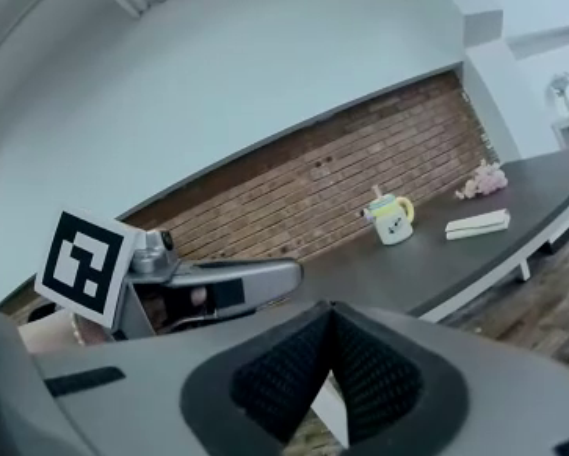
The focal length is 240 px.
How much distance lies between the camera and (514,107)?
2.950 ft

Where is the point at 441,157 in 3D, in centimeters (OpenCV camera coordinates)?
(94.4, -41.2, 119.0)

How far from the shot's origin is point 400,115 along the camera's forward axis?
120.2 centimetres

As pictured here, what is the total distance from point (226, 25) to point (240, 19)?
96 millimetres

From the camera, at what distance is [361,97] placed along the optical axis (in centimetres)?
111.6

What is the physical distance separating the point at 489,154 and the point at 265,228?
1519mm

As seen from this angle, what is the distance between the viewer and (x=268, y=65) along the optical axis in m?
1.150

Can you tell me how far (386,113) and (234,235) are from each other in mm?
1162

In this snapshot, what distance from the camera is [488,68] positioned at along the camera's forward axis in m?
0.904

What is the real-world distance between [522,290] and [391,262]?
1.129m

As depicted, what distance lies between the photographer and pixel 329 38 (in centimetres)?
108.7

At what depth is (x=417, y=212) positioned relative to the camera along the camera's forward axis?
0.979 meters

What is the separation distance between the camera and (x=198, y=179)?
140.1 centimetres

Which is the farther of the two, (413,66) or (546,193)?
(413,66)

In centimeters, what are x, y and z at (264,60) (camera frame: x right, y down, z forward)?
(-15.0, -93.5, 115.1)

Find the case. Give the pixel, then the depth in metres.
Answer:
[478, 224], 0.454 metres

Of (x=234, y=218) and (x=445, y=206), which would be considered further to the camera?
(x=234, y=218)

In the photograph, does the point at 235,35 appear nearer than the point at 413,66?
No
